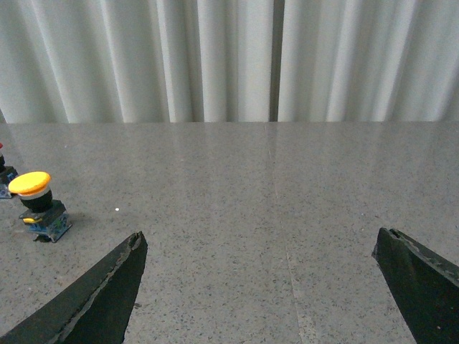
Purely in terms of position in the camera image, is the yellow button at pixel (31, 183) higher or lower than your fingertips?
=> In the camera image, the yellow button at pixel (31, 183) appears higher than the fingertips.
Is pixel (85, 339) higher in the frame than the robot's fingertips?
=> No.
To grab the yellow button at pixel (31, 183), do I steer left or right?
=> Pretty sure it's left.
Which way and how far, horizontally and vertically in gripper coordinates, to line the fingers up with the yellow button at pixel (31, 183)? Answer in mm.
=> Move 217 millimeters left and 86 millimeters down.
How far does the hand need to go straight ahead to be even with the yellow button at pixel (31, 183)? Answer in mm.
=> Close to 176 millimeters.
